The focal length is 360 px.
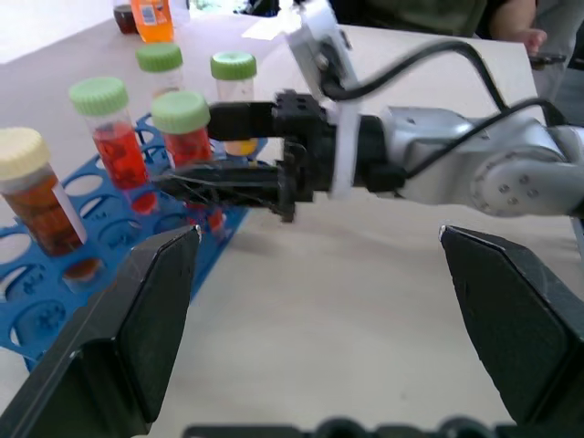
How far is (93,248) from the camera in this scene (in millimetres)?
235

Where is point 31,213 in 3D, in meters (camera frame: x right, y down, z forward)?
(-0.149, -0.003, 0.205)

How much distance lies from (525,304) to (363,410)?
158 mm

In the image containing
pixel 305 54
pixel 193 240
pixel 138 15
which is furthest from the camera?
pixel 138 15

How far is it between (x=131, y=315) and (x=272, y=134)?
0.720 feet

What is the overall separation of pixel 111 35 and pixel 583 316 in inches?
32.54

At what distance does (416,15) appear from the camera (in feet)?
2.746

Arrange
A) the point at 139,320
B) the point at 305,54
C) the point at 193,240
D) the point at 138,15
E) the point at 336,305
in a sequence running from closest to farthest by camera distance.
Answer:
the point at 139,320, the point at 193,240, the point at 305,54, the point at 336,305, the point at 138,15

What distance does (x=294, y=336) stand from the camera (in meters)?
0.232

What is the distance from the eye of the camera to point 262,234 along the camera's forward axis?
298mm

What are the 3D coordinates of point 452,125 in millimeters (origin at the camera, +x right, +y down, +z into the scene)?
(97, -57, 217)

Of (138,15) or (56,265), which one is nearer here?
(56,265)

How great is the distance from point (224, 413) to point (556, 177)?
0.231 meters

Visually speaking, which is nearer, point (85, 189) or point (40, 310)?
point (40, 310)

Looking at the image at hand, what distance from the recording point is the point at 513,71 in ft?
1.773

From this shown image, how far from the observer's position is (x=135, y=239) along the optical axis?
0.242m

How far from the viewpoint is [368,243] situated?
0.284 m

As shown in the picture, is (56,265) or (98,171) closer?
(56,265)

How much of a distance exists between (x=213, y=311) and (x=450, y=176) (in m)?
0.177

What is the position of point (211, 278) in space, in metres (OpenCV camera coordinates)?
(-0.060, 0.044, 0.270)

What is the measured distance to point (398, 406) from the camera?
0.650ft

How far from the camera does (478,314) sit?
0.279 feet

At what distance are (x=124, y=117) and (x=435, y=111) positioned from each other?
0.673 feet
